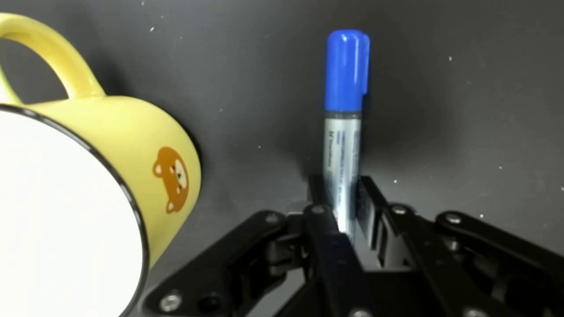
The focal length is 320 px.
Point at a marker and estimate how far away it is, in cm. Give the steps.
Location: (349, 41)
Edges: (324, 133), (359, 135)
Size in pixels = √((359 − 324)² + (135 − 133)²) = 35 px
Actual size ≈ 1.7 cm
Distance = focal length × actual size / size in pixels = 320 × 1.7 / 35 = 15.5 cm
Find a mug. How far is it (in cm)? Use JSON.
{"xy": [100, 177], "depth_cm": 10.7}
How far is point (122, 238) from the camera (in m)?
0.11
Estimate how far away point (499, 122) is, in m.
0.18
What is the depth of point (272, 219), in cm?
11.8
